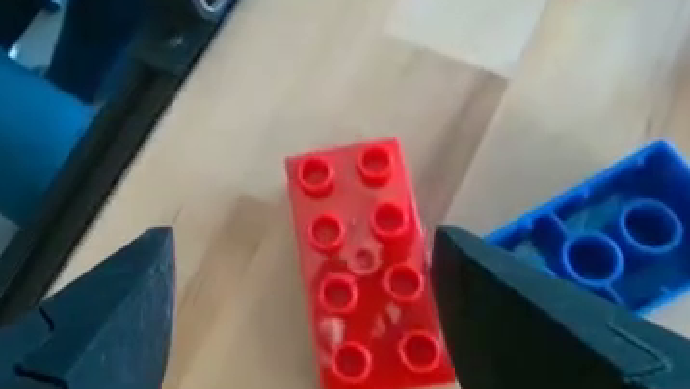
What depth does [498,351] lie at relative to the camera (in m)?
0.09

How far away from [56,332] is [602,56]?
0.18 meters

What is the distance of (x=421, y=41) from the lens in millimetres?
202

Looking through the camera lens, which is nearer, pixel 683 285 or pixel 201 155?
pixel 683 285

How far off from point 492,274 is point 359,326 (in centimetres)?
7.1

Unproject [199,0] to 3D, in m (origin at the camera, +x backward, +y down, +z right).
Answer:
(-0.188, -0.061, -0.046)

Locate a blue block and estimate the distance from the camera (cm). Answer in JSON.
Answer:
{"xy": [625, 232], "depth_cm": 15.8}

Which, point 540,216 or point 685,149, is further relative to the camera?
point 685,149

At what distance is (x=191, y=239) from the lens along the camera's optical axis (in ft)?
0.60

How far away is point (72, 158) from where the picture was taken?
0.640 feet

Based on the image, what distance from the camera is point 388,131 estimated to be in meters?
0.19

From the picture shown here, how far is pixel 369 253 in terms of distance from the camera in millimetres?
161

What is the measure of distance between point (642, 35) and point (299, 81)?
0.10 metres

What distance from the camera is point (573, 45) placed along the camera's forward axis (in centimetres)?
19.9

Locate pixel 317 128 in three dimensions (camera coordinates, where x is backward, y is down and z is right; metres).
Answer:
(-0.194, -0.021, -0.009)

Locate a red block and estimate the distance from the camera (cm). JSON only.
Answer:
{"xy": [365, 260], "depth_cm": 16.0}

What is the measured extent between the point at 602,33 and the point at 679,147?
4.1cm

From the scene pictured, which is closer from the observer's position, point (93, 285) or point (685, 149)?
point (93, 285)

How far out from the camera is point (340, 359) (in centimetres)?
15.2
